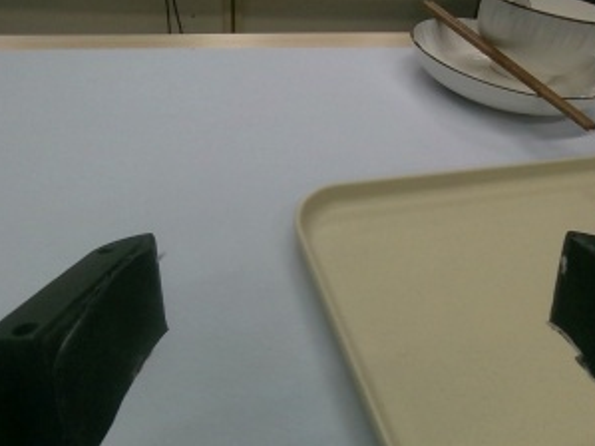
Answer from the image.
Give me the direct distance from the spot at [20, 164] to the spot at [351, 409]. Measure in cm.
Looks like 21.7 cm.
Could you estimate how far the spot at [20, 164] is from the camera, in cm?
Roughly 24.3 cm from the viewpoint.
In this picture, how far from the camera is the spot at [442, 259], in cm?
It's 21.8 cm away.
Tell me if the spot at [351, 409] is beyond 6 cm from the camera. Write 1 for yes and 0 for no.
1
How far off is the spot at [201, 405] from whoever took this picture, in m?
Roughly 0.155 m.
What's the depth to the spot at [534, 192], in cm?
The depth is 27.0 cm.
